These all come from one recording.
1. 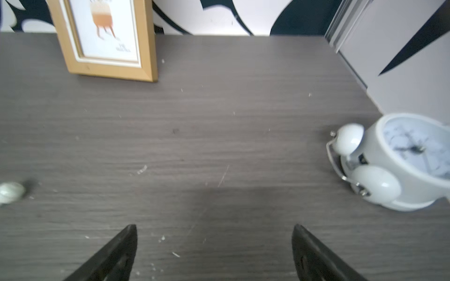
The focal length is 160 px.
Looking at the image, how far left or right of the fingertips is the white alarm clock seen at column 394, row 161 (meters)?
0.156 to the right
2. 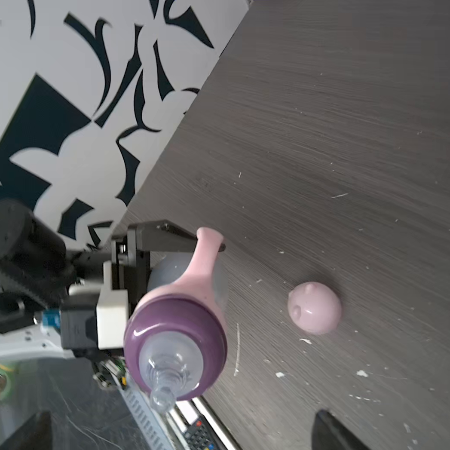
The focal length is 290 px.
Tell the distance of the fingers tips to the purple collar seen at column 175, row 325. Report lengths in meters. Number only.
0.073
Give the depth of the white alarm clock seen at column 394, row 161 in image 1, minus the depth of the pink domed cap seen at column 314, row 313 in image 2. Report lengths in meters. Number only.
-0.241
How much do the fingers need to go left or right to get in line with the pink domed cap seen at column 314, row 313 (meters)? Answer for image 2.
0.167 to the right
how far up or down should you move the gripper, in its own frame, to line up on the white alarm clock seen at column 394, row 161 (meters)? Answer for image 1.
0.012 up
